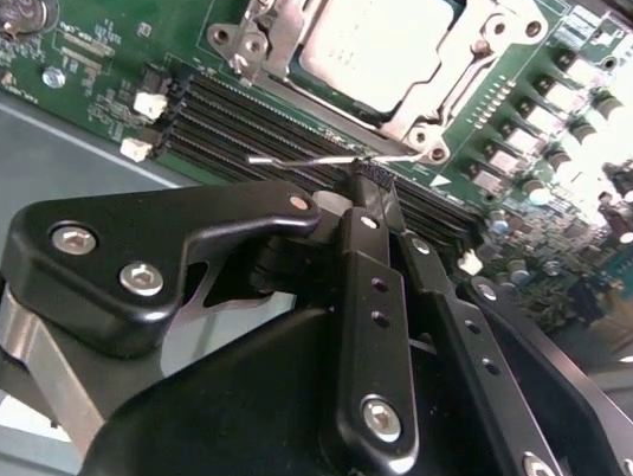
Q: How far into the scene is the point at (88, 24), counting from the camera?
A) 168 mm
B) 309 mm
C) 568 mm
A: A
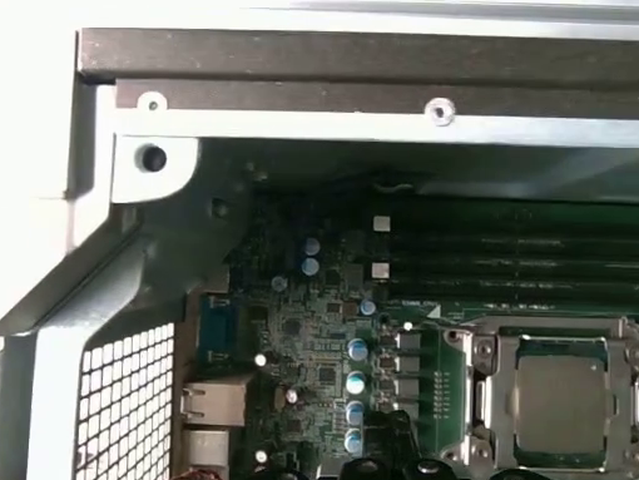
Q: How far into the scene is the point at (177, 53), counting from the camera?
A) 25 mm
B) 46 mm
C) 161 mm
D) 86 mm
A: D
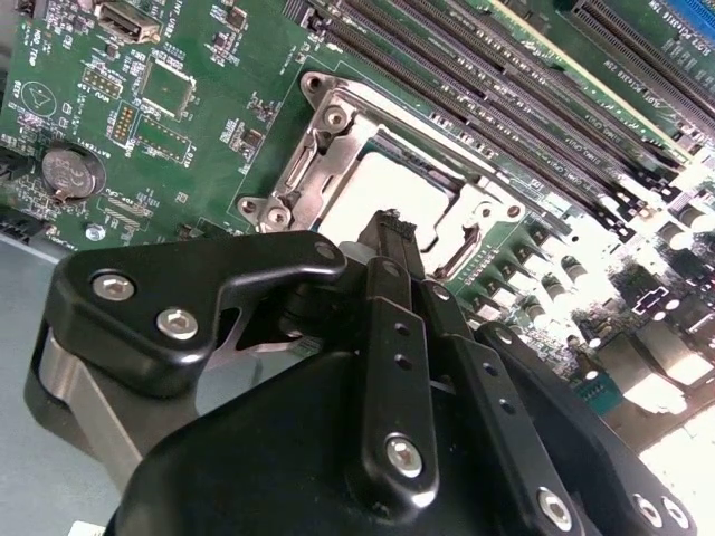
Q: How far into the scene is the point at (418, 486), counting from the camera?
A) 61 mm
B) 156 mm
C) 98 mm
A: A
